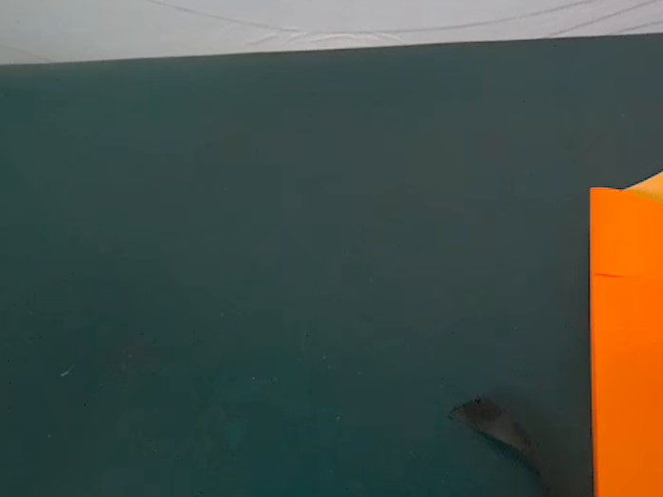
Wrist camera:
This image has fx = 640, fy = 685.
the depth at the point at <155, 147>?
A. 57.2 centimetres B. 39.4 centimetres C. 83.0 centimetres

A

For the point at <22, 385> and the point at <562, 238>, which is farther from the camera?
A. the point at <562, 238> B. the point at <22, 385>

B

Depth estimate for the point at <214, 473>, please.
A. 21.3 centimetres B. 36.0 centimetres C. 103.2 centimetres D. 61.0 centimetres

B

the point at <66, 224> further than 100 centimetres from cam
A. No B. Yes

A

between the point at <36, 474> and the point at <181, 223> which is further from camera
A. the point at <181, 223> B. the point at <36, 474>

A

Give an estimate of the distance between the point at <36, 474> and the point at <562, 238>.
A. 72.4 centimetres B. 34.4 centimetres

B

